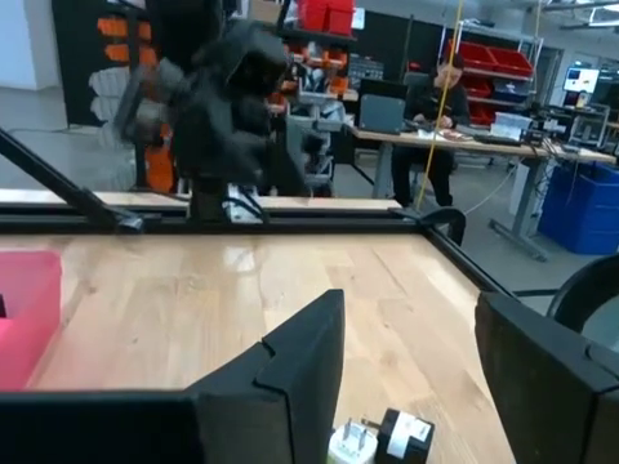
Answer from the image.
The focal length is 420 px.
Operator: fingertips to the charger plug at pixel 353,442, forward component along the gripper's axis only?
(A) 22 centimeters
(B) 12 centimeters
Robot: B
Operator: how much sideways and how much vertical for the gripper to target the charger plug at pixel 353,442
(A) left by 2 centimeters, then up by 17 centimeters
(B) right by 2 centimeters, then up by 17 centimeters
(C) left by 2 centimeters, then down by 17 centimeters
(D) right by 2 centimeters, then down by 17 centimeters
Robot: C
